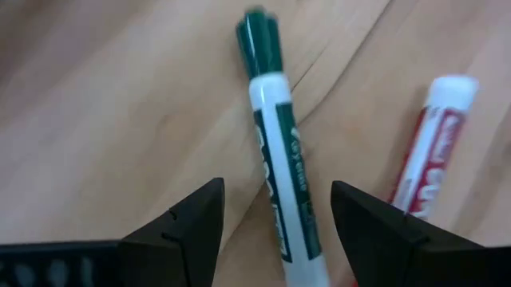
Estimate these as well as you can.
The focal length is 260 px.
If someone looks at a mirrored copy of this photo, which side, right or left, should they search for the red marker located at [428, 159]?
Left.

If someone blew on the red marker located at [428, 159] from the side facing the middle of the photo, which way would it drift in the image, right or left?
Right.

